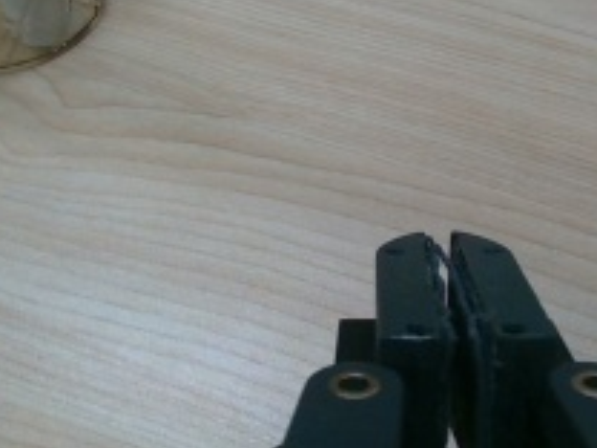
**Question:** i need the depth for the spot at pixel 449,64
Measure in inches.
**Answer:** about 8.6 inches

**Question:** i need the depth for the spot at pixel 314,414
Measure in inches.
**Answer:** about 2.7 inches

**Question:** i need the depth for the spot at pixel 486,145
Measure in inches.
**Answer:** about 7.6 inches

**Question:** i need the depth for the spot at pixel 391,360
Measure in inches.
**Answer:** about 3.1 inches

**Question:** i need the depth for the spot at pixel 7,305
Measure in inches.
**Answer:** about 7.4 inches

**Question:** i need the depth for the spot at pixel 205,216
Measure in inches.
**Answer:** about 7.7 inches

